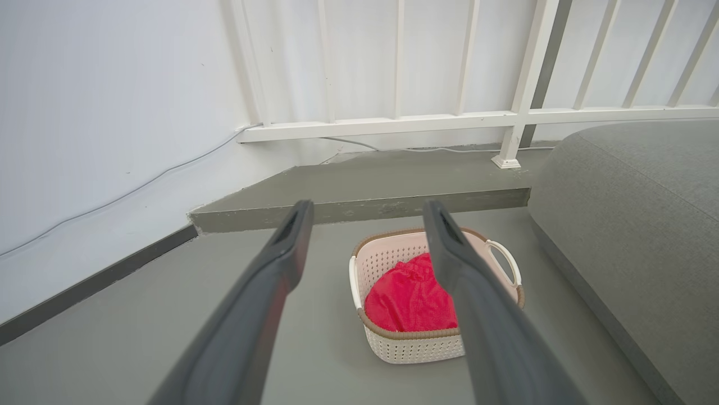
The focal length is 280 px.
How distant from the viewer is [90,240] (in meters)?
0.614

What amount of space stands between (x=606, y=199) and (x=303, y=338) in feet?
2.018

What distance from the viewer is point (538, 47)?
2.448 ft

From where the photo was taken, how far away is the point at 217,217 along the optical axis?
2.600 ft

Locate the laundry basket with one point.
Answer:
(413, 349)

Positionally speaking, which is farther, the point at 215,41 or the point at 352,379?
the point at 215,41

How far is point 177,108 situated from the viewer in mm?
655

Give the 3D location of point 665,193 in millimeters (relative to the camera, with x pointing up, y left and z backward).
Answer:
(0, -457, -385)

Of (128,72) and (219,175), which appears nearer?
(128,72)

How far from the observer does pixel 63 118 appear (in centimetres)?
50.8

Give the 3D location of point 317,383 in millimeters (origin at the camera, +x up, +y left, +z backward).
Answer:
(-336, 74, -477)

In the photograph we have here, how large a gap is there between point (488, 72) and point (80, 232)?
4.185 feet

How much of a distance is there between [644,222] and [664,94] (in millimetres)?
875

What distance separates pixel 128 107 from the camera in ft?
1.910

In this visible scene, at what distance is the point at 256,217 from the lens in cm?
80.2

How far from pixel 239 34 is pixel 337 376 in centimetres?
79.6

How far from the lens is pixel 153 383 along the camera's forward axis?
47.7 cm
